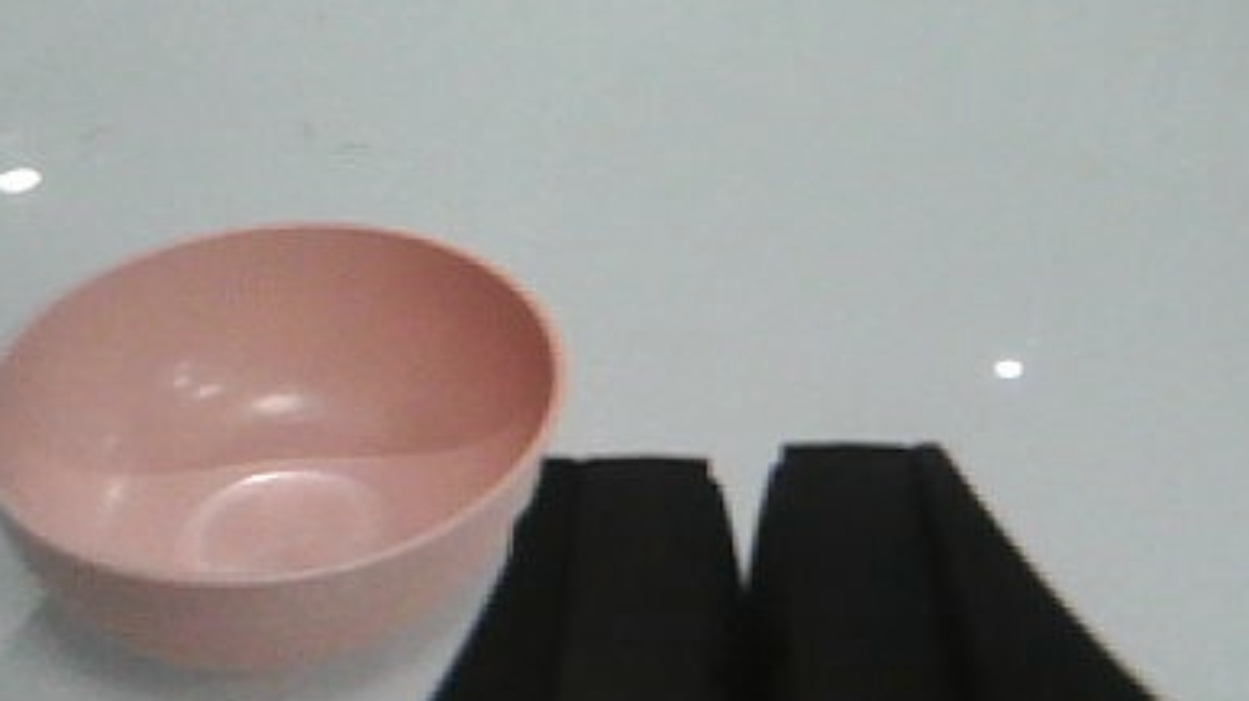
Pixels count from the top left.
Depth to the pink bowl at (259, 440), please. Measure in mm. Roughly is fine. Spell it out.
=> Four hundred twenty-seven millimetres
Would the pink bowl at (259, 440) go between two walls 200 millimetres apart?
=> Yes
